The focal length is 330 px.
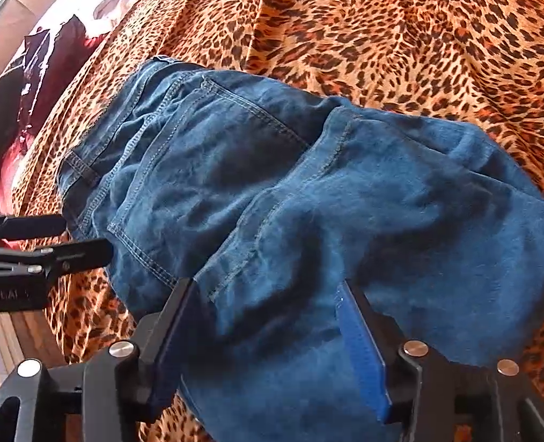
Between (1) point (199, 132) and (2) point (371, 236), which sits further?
(1) point (199, 132)

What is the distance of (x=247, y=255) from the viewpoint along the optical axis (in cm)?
19.5

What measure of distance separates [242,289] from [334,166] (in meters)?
0.092

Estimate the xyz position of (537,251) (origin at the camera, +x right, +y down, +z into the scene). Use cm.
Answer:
(14.4, 2.0, 13.5)

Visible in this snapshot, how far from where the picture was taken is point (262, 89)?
239mm

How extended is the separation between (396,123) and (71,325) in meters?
0.358

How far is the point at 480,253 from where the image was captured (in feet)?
0.501

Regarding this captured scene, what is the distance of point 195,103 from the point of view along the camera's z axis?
25.3 centimetres

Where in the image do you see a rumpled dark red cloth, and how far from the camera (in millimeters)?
[42, 61], 695 millimeters

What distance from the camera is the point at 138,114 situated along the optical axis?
0.976 feet

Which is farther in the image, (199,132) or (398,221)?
(199,132)

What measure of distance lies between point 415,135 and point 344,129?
0.047 meters

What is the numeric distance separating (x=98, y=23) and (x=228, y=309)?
40.71 inches

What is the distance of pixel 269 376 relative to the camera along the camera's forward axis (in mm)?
174

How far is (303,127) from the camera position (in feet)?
0.709

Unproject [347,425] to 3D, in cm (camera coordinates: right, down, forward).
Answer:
(3.9, 10.7, 14.4)

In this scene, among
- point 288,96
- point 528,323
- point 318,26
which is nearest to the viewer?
point 528,323

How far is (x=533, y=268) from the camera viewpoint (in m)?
0.137
